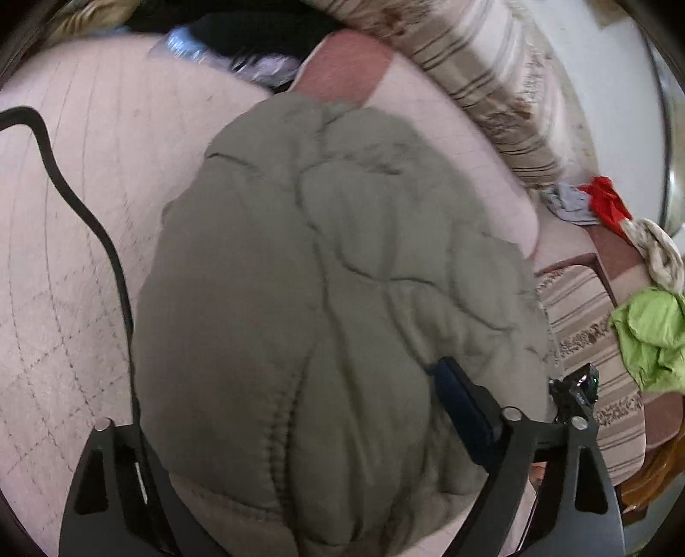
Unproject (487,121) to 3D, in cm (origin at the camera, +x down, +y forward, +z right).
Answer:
(-32.8, 38.3, 28.7)

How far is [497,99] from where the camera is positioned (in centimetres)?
33.0

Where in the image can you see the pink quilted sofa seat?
(64, 223)

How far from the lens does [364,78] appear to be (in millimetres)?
291

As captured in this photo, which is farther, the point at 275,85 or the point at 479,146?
the point at 479,146

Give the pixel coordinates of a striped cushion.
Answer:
(483,72)

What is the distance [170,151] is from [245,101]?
17.3 centimetres

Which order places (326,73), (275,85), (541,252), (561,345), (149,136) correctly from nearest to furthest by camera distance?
(149,136)
(326,73)
(275,85)
(561,345)
(541,252)

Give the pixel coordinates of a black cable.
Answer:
[83, 208]

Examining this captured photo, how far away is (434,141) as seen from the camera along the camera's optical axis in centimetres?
36.7

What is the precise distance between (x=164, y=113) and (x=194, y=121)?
3.7cm

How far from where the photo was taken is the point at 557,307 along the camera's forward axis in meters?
0.614

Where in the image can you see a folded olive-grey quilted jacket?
(326, 274)

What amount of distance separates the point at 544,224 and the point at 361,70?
80.3cm

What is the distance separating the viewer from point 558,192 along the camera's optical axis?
0.675m

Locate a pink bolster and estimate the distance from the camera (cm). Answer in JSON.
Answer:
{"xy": [449, 142], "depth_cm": 37.6}

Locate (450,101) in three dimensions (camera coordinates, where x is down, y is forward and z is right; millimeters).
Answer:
(-337, 360, 197)

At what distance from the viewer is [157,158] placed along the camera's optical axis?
0.162 m

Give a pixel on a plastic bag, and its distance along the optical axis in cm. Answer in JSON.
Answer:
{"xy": [272, 69], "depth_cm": 29.6}

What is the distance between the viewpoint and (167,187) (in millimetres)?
163

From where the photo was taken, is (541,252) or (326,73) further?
(541,252)

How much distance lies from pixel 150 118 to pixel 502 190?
614 mm

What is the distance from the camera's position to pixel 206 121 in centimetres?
21.6
